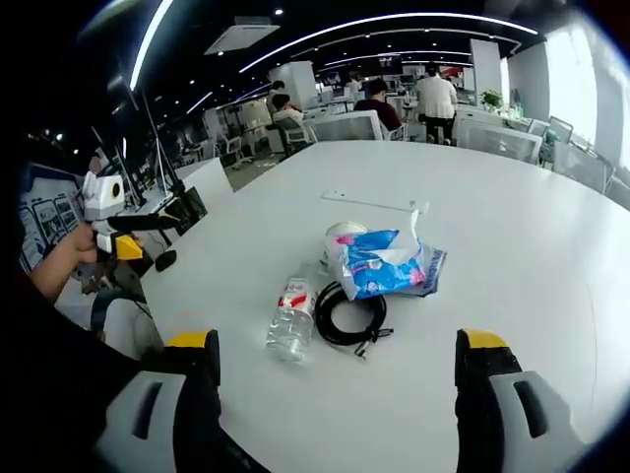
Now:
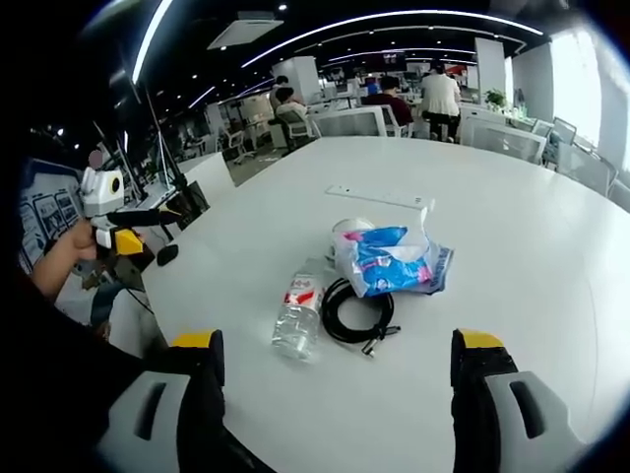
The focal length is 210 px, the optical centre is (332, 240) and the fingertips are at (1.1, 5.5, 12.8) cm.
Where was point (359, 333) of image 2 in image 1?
[352, 335]
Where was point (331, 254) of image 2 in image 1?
[324, 258]
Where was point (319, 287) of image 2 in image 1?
[312, 290]
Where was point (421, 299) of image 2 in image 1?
[414, 301]
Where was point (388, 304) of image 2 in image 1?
[380, 307]
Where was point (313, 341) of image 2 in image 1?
[306, 343]
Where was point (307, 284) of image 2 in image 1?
[300, 288]
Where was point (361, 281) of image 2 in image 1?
[352, 284]
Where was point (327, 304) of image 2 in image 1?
[320, 308]
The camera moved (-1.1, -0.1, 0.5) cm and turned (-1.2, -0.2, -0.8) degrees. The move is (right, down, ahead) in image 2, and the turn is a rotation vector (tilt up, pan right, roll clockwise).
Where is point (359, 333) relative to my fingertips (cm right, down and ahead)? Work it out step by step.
Match in image 1: (352, 335)
Lens distortion: small
With the camera's turn undone = (352, 335) rotated by (1.2, 0.2, 0.8) degrees = (351, 330)
Disparity in x = 351 - 359 = -8 px, too small to triangulate
Depth by eye: about 26.8 cm
Right of the camera: about 3.8 cm
Down from the camera: about 12.9 cm
From the fingertips = (right, down, depth) - fingertips = (3.8, 12.9, 26.8) - (1.1, 5.5, 12.8) = (2.7, 7.4, 14.0) cm
If I closed now, would that point be between the fingertips? no
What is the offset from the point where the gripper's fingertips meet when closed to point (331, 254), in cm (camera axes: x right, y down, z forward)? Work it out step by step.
Match in image 1: (324, 258)
Lens distortion: small
With the camera's turn undone = (324, 258) rotated by (1.2, 0.2, 0.8) degrees = (325, 253)
Disparity in x = 325 - 331 = -6 px, too small to triangulate
Depth by eye: about 38.4 cm
Right of the camera = (x - centre x) * depth / focal length = (331 - 332) * 38.4 / 210 = -0.2 cm
Down from the camera = (y - centre y) * depth / focal length = (254 - 240) * 38.4 / 210 = 2.6 cm
From the fingertips = (right, down, depth) - fingertips = (-0.2, 2.6, 38.4) - (1.1, 5.5, 12.8) = (-1.3, -2.9, 25.6) cm
If I closed now, would that point be between the fingertips? no
